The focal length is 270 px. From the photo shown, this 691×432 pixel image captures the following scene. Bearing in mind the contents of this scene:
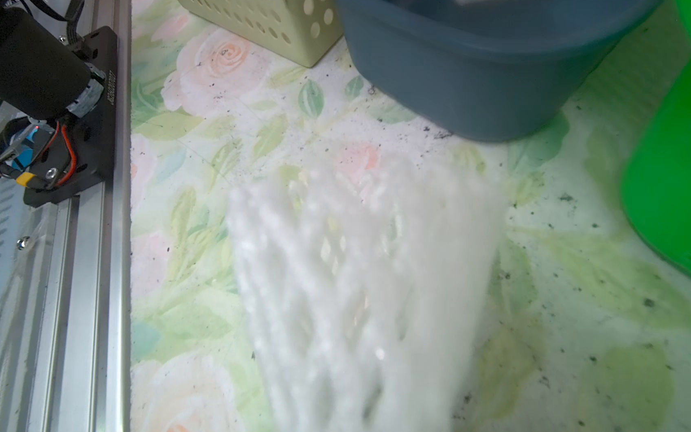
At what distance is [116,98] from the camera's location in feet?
0.85

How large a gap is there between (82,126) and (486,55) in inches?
12.05

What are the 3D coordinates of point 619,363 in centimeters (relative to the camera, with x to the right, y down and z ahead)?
(11.2, 5.6, 10.8)

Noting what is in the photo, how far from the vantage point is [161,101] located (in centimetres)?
24.3

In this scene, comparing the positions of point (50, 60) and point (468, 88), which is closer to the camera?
point (468, 88)

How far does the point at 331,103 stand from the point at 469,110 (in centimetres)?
9.7

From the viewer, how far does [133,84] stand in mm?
263

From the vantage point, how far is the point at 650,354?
10.7cm

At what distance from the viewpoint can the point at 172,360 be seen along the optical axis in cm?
15.2

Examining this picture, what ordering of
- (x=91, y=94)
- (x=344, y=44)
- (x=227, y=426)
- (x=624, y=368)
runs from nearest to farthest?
1. (x=624, y=368)
2. (x=227, y=426)
3. (x=344, y=44)
4. (x=91, y=94)

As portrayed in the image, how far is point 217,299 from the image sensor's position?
15.9 centimetres

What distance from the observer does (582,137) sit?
14.5cm

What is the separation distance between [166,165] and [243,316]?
13.3 centimetres

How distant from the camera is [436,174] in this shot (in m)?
0.16

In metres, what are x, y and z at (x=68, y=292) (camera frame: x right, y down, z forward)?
(-0.185, 0.048, 0.186)

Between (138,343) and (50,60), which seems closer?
(138,343)

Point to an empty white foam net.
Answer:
(361, 300)

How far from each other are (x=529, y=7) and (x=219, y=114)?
23.5 centimetres
